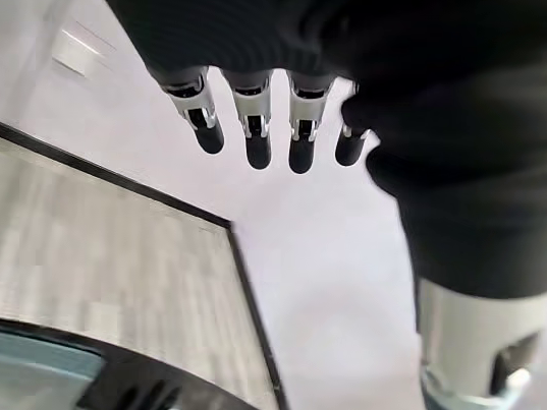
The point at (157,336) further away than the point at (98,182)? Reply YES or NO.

NO

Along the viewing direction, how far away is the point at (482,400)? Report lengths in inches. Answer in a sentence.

The camera's distance to the point at (482,400) comes out to 2.9 inches.

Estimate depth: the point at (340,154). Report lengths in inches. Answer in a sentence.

The point at (340,154) sits 6.7 inches from the camera.

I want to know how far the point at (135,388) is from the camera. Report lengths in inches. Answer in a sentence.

The camera's distance to the point at (135,388) comes out to 5.7 inches.

